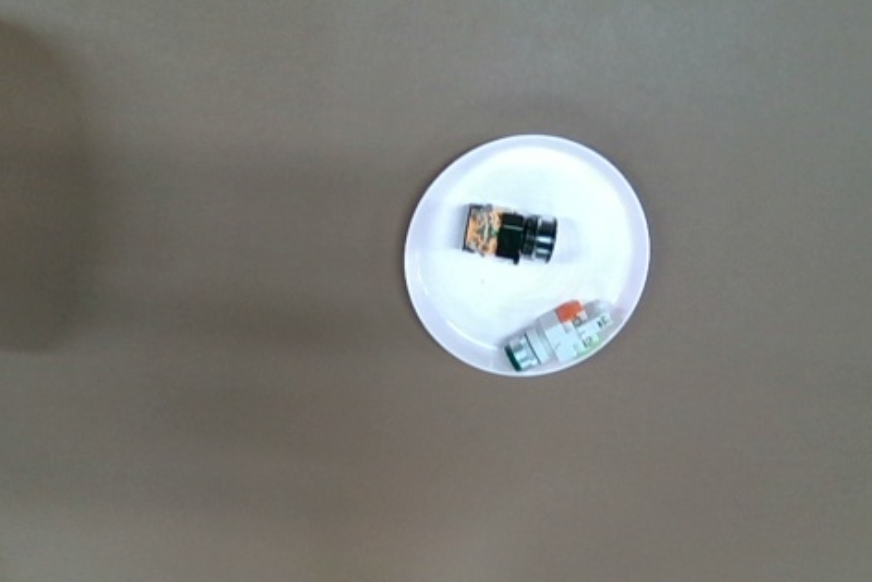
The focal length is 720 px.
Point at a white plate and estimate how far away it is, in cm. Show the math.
Location: (473, 302)
Opposite edges: (405, 255), (649, 255)
Size in pixels = 649 - 405 = 244 px
True size ≈ 18.7 cm
Depth = focal length · true size / size in pixels = 720 · 18.7 / 244 = 55.2 cm
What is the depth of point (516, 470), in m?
0.626
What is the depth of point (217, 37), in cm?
51.0
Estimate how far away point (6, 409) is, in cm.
62.4
